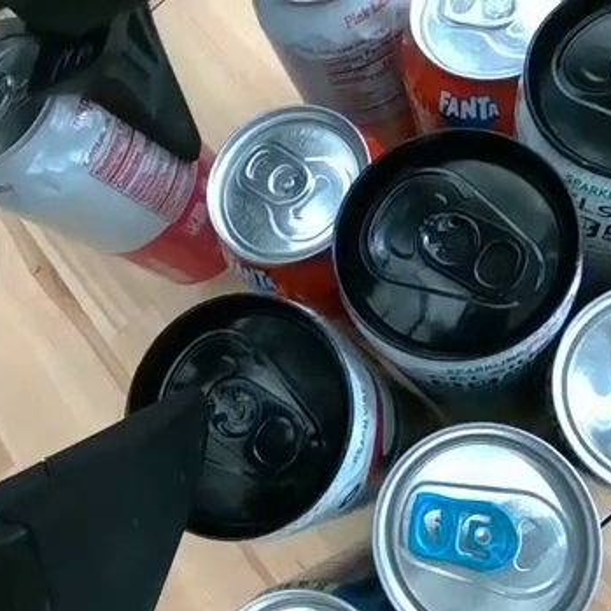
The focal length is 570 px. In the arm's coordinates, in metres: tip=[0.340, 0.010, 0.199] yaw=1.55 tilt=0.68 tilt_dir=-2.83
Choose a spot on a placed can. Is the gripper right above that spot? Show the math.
Placed can: at (485, 527)
Going straight down, the gripper lands at: (455, 424)
Offset right in the picture ≈ 0.006 m
Offset up in the picture ≈ -0.023 m
Picture right, in the arm's axes = (cos(yaw), sin(yaw)) = (cos(1.55), sin(1.55)) = (0.021, 1.000)
Picture up, in the arm's axes = (-sin(yaw), cos(yaw)) = (-1.000, 0.021)
Move = offset right * picture right + offset up * picture up = 0.006 * (0.021, 1.000) + (-0.023) * (-1.000, 0.021) = (0.023, 0.006) m
Target = tip + move = (0.340, 0.010) + (0.023, 0.006) = (0.363, 0.016) m
Distance to move = sqrt(0.023^2 + 0.006^2) = 0.024 m
Lined up (within 0.02 m)? 0.024 >= 0.02, so no
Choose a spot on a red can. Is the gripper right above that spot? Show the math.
Red can: at (466, 37)
Going straight down, the gripper lands at: (455, 424)
Offset right in the picture ≈ 0.006 m
Offset up in the picture ≈ 0.121 m
Picture right, in the arm's axes = (cos(yaw), sin(yaw)) = (cos(1.55), sin(1.55)) = (0.021, 1.000)
Picture up, in the arm's axes = (-sin(yaw), cos(yaw)) = (-1.000, 0.021)
Move = offset right * picture right + offset up * picture up = 0.006 * (0.021, 1.000) + 0.121 * (-1.000, 0.021) = (-0.121, 0.009) m
Target = tip + move = (0.340, 0.010) + (-0.121, 0.009) = (0.219, 0.019) m
Distance to move = sqrt((-0.121)^2 + 0.009^2) = 0.121 m
Lined up (within 0.02 m)? 0.121 >= 0.02, so no
